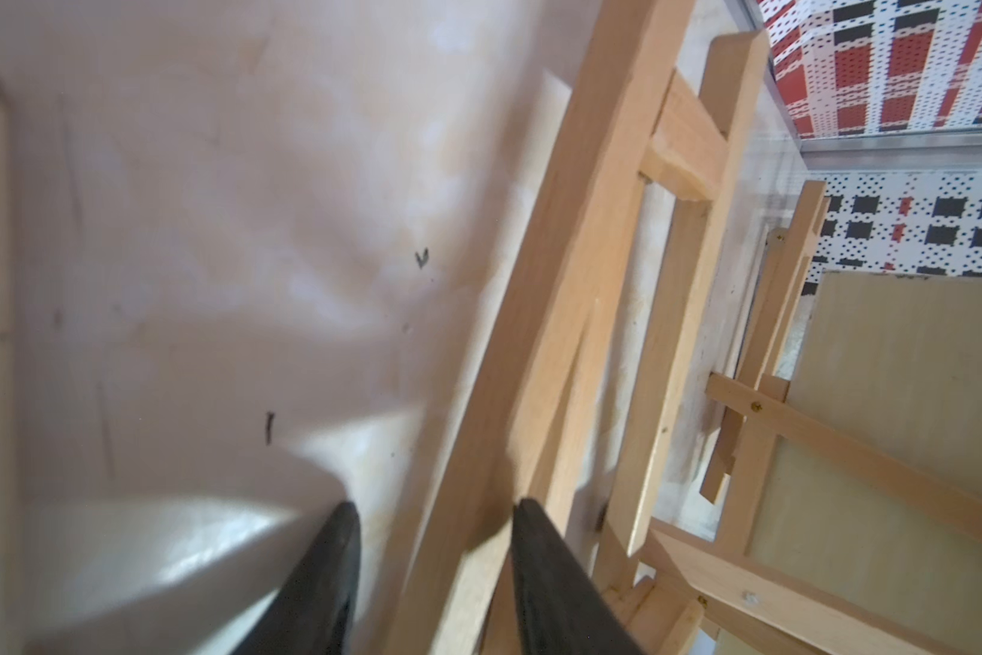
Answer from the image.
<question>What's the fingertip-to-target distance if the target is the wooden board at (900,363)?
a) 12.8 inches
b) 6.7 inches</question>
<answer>a) 12.8 inches</answer>
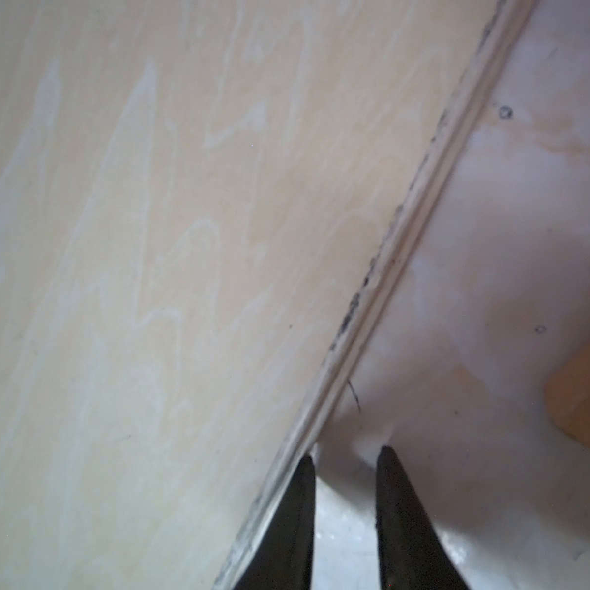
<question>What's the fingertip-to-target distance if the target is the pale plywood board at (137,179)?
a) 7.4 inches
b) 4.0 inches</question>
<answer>b) 4.0 inches</answer>
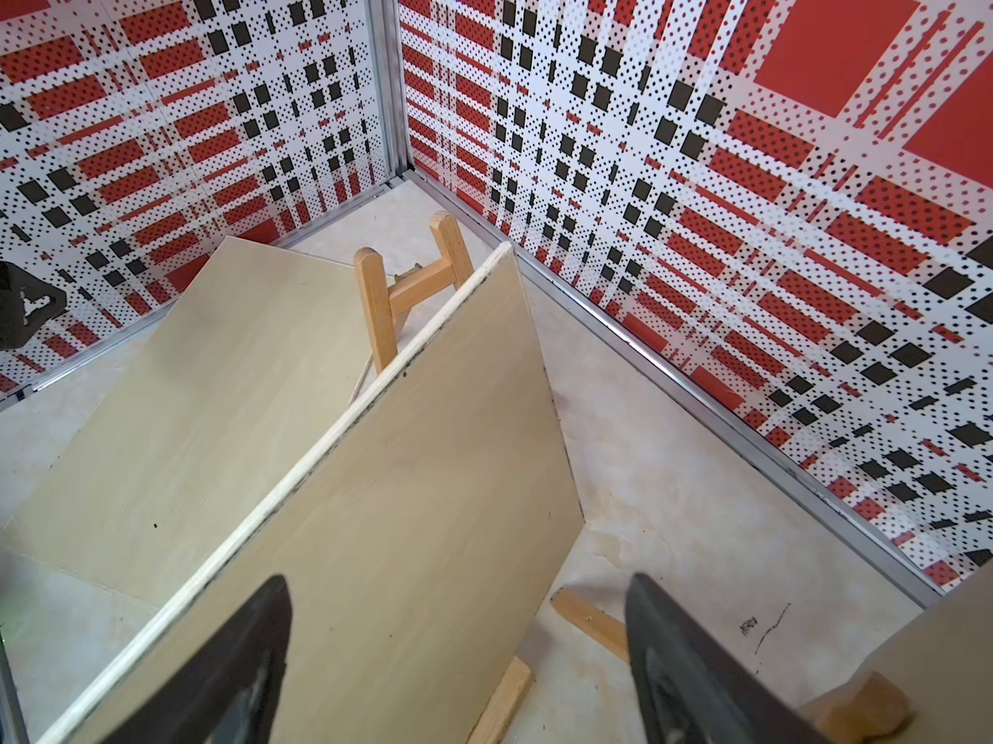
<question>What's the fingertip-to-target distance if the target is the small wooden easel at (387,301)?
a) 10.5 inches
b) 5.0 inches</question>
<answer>a) 10.5 inches</answer>
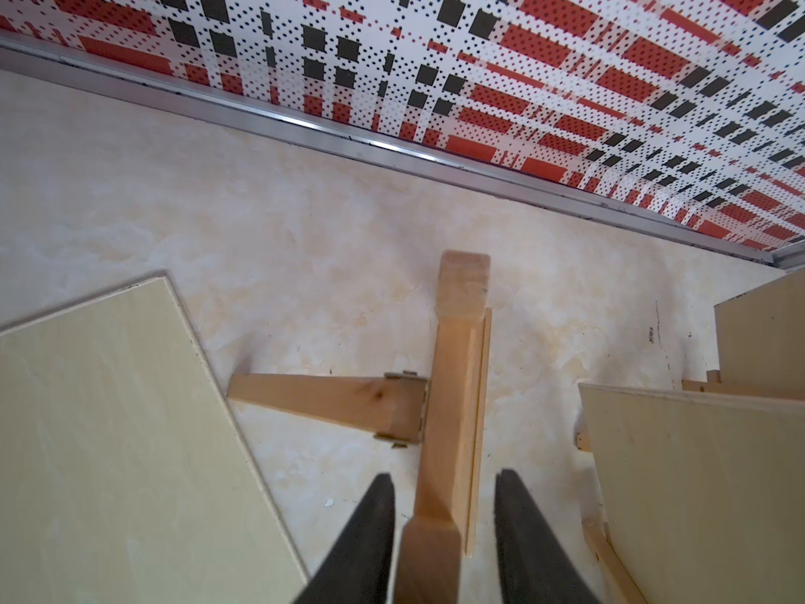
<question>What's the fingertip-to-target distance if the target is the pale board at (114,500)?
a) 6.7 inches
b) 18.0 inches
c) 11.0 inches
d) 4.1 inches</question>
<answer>c) 11.0 inches</answer>
